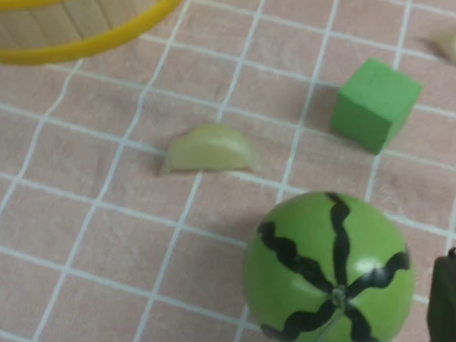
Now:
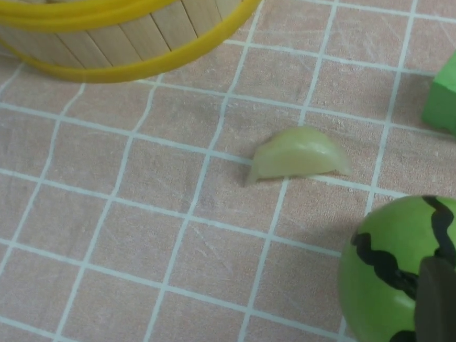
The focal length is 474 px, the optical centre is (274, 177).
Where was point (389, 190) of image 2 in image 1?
[298, 189]
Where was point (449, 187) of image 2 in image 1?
[352, 189]
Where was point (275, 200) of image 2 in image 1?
[188, 191]
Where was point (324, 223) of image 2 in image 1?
[234, 216]
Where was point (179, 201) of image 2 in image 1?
[88, 187]
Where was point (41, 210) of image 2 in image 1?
out of view
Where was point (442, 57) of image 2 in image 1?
[352, 72]
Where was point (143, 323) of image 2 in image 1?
[40, 307]
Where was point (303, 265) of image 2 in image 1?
[210, 255]
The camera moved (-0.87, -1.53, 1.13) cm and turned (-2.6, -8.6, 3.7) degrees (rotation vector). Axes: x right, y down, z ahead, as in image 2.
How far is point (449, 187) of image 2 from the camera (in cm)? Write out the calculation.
In image 1: (352, 189)
Lens distortion: small
Corrected for the turn = (352, 189) rotated by (2.6, 8.6, -3.7) degrees = (427, 160)
Disparity in y = 160 − 187 = -27 px
Pixels from centre = 160 − 177 = -17 px
Depth = (focal length × move down − pixels from centre × move ahead) ÷ disparity = (474 × (-1.53) − (-17) × 1.13) ÷ (-27) = (-725.22 − (-19.21)) ÷ (-27) = -706.01 ÷ (-27) = 26.1 cm
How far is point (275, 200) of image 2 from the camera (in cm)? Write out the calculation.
In image 1: (188, 191)
Lens distortion: small
Corrected for the turn = (188, 191) rotated by (2.6, 8.6, -3.7) degrees = (260, 173)
Disparity in y = 173 − 200 = -27 px
Pixels from centre = 173 − 177 = -4 px
Depth = (focal length × move down − pixels from centre × move ahead) ÷ disparity = (474 × (-1.53) − (-4) × 1.13) ÷ (-27) = (-725.22 − (-4.52)) ÷ (-27) = -720.7 ÷ (-27) = 26.7 cm
